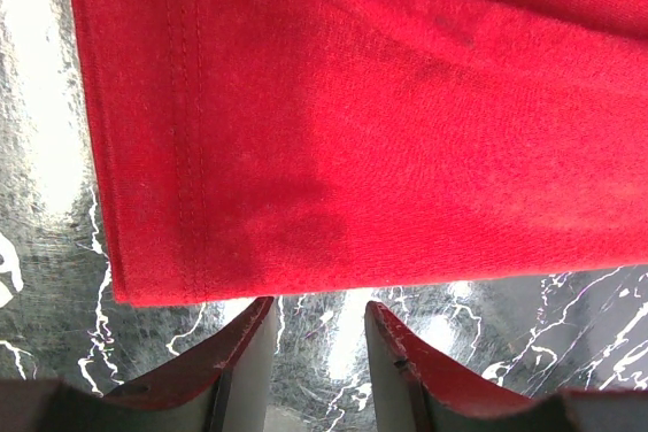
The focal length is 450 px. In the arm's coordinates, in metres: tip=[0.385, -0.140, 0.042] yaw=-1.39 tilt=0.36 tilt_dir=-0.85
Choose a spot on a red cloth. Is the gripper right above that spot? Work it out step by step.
Red cloth: pixel (307, 130)
Where the gripper would land: (304, 272)
Error right in the picture: about 0.002 m
Error up in the picture: about 0.052 m
Picture right, in the arm's axes = (cos(yaw), sin(yaw)) = (cos(-1.39), sin(-1.39)) = (0.180, -0.984)
Picture up, in the arm's axes = (-sin(yaw), cos(yaw)) = (0.984, 0.180)
Move = error right * picture right + error up * picture up = 0.002 * (0.180, -0.984) + 0.052 * (0.984, 0.180) = (0.052, 0.007) m
New position = tip + move = (0.385, -0.140) + (0.052, 0.007) = (0.437, -0.133) m
Distance to move = sqrt(0.052^2 + 0.007^2) = 0.052 m
Lined up (within 0.02 m)? 0.052 >= 0.02, so no
